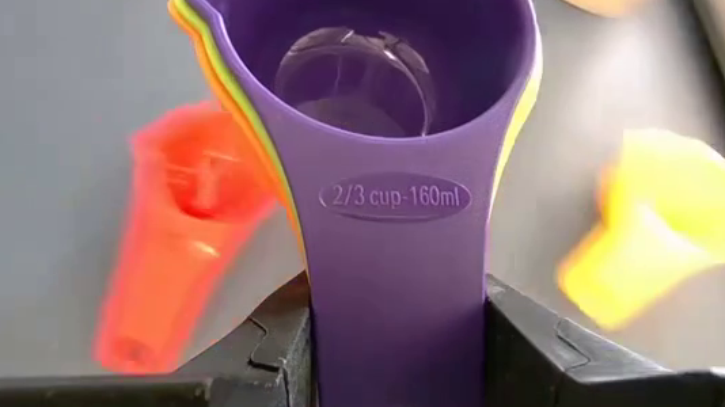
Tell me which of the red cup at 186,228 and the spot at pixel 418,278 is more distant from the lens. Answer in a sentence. Looking at the red cup at 186,228 and the spot at pixel 418,278, the one further back is the red cup at 186,228.
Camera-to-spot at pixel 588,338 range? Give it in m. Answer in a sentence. In camera coordinates, the spot at pixel 588,338 has a depth of 0.066 m.
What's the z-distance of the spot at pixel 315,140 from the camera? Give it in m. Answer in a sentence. The camera sees the spot at pixel 315,140 at a depth of 0.082 m.
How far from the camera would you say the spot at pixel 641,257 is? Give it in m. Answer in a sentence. The depth of the spot at pixel 641,257 is 0.251 m.
